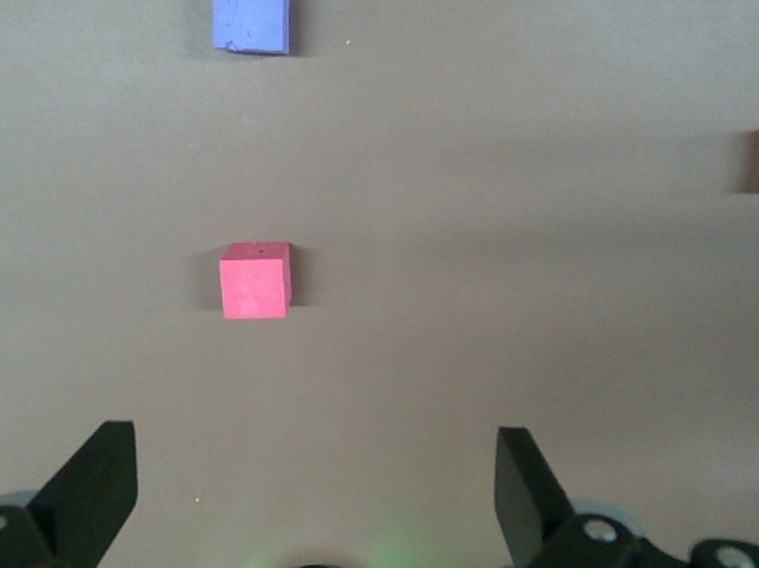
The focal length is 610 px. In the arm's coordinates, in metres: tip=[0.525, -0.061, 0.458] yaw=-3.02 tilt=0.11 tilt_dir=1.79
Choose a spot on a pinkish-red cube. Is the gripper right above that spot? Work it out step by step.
Pinkish-red cube: pixel (256, 281)
Where the gripper would land: (340, 202)
Gap right in the picture ≈ -0.080 m
Gap up in the picture ≈ -0.065 m
Picture right, in the arm's axes = (cos(yaw), sin(yaw)) = (cos(-3.02), sin(-3.02)) = (-0.993, -0.121)
Picture up, in the arm's axes = (-sin(yaw), cos(yaw)) = (0.121, -0.993)
Move = gap right * picture right + gap up * picture up = -0.080 * (-0.993, -0.121) + (-0.065) * (0.121, -0.993) = (0.072, 0.074) m
Target = tip + move = (0.525, -0.061) + (0.072, 0.074) = (0.597, 0.013) m
Length of the move = sqrt(0.072^2 + 0.074^2) = 0.103 m
Lined up (within 0.02 m)? 0.103 >= 0.02, so no
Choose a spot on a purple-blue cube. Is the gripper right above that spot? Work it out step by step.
Purple-blue cube: pixel (251, 14)
Where the gripper would land: (340, 202)
Gap right in the picture ≈ -0.071 m
Gap up in the picture ≈ 0.174 m
Picture right, in the arm's axes = (cos(yaw), sin(yaw)) = (cos(-3.02), sin(-3.02)) = (-0.993, -0.121)
Picture up, in the arm's axes = (-sin(yaw), cos(yaw)) = (0.121, -0.993)
Move = gap right * picture right + gap up * picture up = -0.071 * (-0.993, -0.121) + 0.174 * (0.121, -0.993) = (0.092, -0.164) m
Target = tip + move = (0.525, -0.061) + (0.092, -0.164) = (0.617, -0.225) m
Length of the move = sqrt(0.092^2 + (-0.164)^2) = 0.188 m
Lined up (within 0.02 m)? 0.188 >= 0.02, so no
